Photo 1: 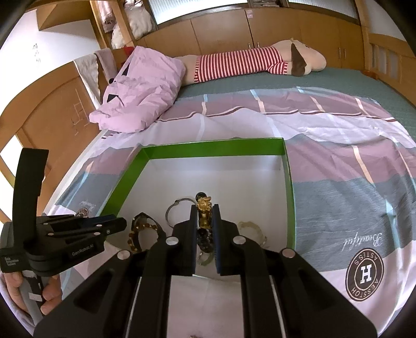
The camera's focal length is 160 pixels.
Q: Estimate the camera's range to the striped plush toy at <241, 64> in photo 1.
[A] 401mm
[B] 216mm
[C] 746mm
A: [C] 746mm
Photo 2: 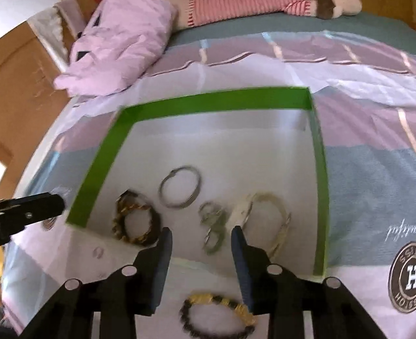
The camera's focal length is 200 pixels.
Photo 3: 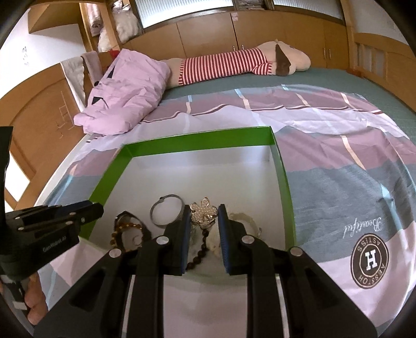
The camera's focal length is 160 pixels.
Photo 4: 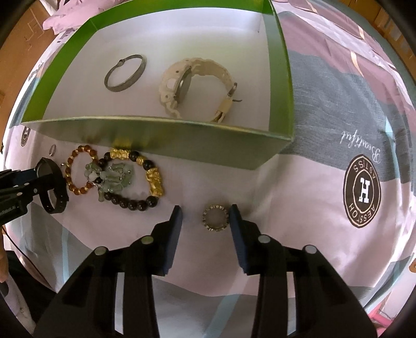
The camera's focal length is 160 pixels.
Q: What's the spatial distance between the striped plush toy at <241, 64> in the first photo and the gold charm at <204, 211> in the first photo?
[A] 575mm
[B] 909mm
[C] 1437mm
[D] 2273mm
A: [B] 909mm
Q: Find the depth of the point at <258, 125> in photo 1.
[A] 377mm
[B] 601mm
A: [A] 377mm
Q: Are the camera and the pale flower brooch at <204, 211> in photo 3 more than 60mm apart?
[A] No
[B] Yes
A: [B] Yes
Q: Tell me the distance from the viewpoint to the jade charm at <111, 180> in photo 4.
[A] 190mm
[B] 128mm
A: [B] 128mm
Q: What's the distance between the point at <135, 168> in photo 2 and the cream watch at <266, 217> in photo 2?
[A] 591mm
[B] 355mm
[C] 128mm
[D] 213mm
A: [D] 213mm
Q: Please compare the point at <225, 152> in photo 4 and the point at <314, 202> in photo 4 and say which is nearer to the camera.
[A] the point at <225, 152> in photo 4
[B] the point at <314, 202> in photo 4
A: [A] the point at <225, 152> in photo 4
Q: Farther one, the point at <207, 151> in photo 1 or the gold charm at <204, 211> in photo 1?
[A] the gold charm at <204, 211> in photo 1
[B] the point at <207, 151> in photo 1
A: [B] the point at <207, 151> in photo 1
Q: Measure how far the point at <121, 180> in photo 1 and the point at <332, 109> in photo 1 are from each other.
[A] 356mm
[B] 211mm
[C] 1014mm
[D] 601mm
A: [D] 601mm
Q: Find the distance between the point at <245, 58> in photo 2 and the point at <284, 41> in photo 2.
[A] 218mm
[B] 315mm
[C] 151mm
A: [C] 151mm
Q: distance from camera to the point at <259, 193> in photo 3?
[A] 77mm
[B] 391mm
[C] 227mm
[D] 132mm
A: [C] 227mm
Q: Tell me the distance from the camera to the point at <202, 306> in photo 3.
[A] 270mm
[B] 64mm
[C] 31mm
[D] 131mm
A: [D] 131mm
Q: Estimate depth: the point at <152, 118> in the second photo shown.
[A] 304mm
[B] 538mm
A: [A] 304mm
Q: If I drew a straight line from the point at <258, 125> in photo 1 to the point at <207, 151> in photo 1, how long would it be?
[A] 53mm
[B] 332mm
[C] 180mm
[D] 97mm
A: [C] 180mm
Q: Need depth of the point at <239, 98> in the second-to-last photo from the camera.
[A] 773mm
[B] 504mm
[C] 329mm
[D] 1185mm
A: [B] 504mm
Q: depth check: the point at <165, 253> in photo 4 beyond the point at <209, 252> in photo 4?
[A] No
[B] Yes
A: [A] No
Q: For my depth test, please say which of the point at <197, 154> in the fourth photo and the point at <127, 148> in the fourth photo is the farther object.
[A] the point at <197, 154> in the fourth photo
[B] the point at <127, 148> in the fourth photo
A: [B] the point at <127, 148> in the fourth photo
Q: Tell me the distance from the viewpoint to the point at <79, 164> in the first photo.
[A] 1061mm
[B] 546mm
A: [B] 546mm
